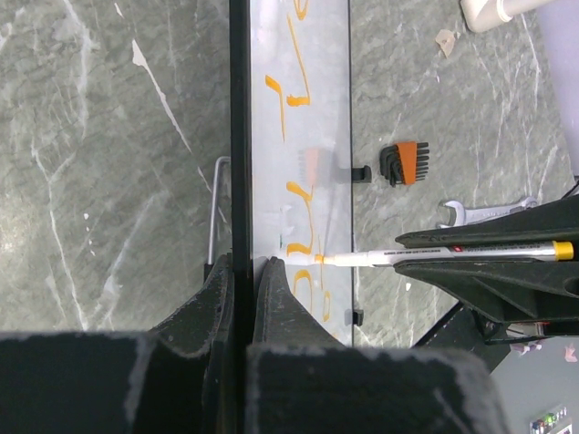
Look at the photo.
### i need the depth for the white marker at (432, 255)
21.8 cm

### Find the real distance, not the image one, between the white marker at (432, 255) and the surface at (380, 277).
25.4 cm

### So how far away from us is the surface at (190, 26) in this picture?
34.0 cm

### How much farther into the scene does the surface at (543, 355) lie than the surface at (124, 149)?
34.0 cm

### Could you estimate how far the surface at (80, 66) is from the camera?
29.5 cm

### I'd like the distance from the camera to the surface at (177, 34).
33.4 cm

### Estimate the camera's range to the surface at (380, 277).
46.6 cm

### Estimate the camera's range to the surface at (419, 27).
48.9 cm

